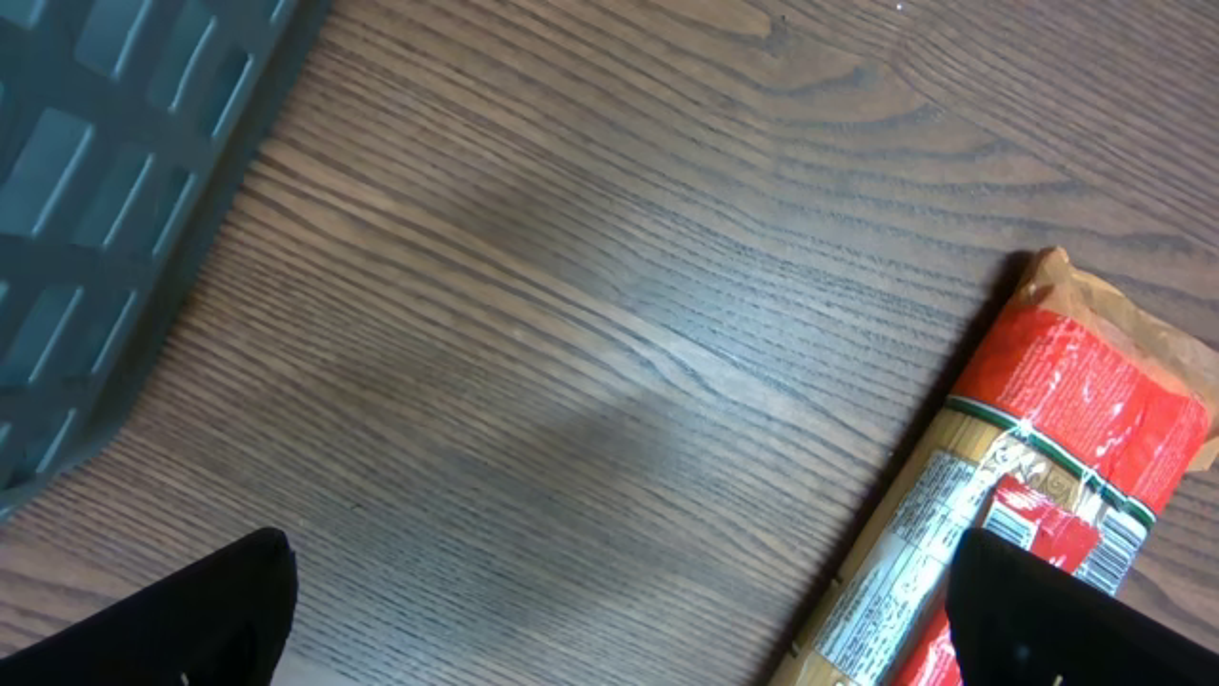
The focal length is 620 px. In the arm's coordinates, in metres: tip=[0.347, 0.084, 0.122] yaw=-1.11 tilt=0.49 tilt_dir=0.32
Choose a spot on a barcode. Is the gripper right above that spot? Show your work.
Barcode: at (1107, 564)
Where the gripper would land: (581, 446)
Gap right in the image ≈ 0.175 m
Gap up in the image ≈ -0.036 m
Image right, in the arm's axes = (cos(yaw), sin(yaw)) = (cos(-1.11), sin(-1.11)) = (0.445, -0.896)
Image up, in the arm's axes = (-sin(yaw), cos(yaw)) = (0.896, 0.445)
Move = gap right × image right + gap up × image up = 0.175 × (0.445, -0.896) + (-0.036) × (0.896, 0.445) = (0.046, -0.173) m
Goal = tip + move = (0.347, 0.084) + (0.046, -0.173) = (0.393, -0.089) m
Length of the move = √(0.046² + (-0.173)²) = 0.179 m
Lined up (within 0.02 m)? 0.179 ≥ 0.02, so no
